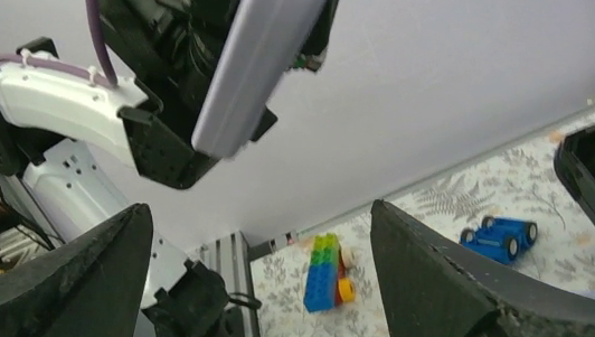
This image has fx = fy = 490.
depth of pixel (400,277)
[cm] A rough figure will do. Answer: roughly 12 centimetres
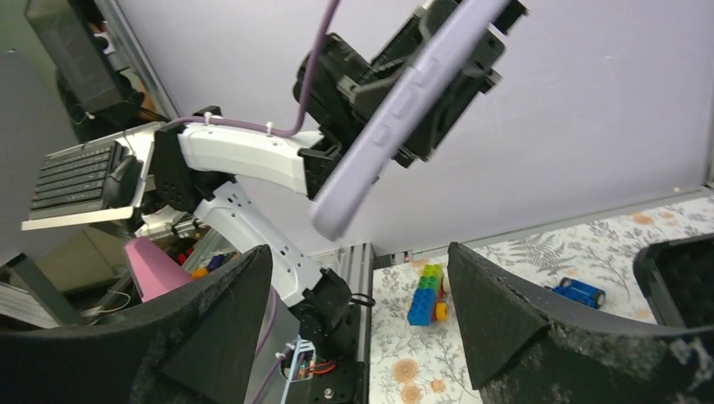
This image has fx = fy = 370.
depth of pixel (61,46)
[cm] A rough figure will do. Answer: roughly 65 centimetres
